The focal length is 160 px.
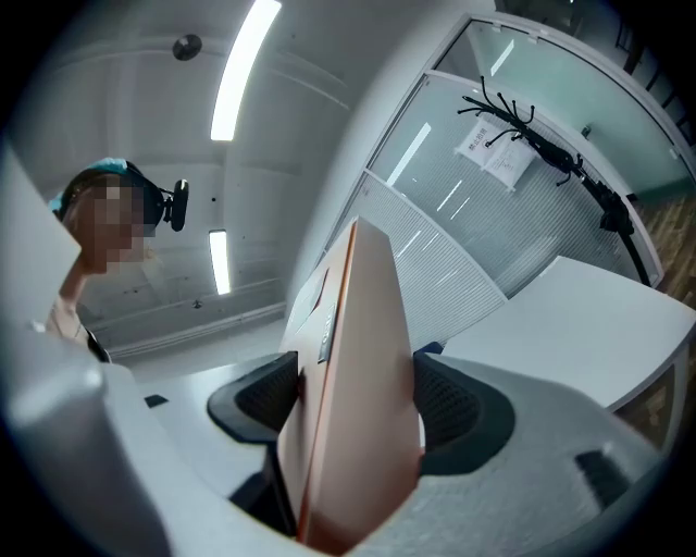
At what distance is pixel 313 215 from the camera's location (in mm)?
2108

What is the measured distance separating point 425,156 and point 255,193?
223.8cm

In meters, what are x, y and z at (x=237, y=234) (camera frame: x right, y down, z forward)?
(-1.859, -0.651, 2.391)

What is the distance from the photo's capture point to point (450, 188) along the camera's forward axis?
995mm

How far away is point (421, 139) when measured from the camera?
1029 millimetres

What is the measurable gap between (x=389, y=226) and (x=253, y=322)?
3341 mm

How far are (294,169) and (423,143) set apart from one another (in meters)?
1.856

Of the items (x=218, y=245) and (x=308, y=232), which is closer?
(x=218, y=245)

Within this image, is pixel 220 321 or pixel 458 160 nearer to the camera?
pixel 458 160

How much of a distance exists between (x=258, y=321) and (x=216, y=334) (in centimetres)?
91.2

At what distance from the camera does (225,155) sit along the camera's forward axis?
4.935 ft

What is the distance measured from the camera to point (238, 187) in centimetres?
185.5

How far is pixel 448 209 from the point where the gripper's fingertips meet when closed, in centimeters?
129.4

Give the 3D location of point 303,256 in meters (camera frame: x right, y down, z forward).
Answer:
(-0.693, -0.265, 2.443)

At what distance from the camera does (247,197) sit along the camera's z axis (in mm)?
2048

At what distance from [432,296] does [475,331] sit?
0.429m

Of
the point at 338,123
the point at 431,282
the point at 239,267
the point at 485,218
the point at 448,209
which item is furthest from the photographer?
the point at 239,267

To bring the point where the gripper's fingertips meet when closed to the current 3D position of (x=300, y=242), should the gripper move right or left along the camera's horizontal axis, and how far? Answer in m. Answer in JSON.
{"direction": "left", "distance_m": 0.745}

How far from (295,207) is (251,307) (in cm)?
236.3

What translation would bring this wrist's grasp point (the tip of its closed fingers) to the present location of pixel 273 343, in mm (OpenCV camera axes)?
(-1540, 1369, 2923)

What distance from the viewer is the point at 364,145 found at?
4.485ft

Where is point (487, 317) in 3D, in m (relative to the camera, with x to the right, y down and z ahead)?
(0.957, 0.302, 0.921)

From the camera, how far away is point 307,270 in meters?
2.447

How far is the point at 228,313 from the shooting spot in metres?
2.962

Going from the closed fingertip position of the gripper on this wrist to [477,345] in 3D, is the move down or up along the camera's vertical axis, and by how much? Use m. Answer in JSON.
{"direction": "down", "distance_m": 0.349}

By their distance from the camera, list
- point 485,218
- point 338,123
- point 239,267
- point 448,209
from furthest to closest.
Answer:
1. point 239,267
2. point 338,123
3. point 448,209
4. point 485,218

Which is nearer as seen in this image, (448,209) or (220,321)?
(448,209)
